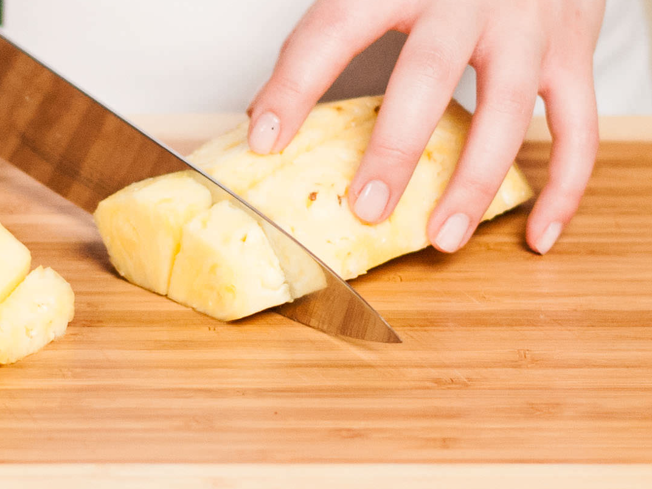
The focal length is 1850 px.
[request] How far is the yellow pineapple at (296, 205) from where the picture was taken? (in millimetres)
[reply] Roughly 645 mm from the viewpoint.
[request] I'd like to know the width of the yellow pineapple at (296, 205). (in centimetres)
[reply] My estimate is 6.1 cm.
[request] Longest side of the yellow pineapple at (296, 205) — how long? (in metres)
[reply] That's around 0.144 m.
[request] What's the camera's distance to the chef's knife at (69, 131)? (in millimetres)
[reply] About 686 mm from the camera.
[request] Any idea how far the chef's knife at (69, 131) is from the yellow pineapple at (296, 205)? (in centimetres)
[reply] Approximately 9.5 cm.
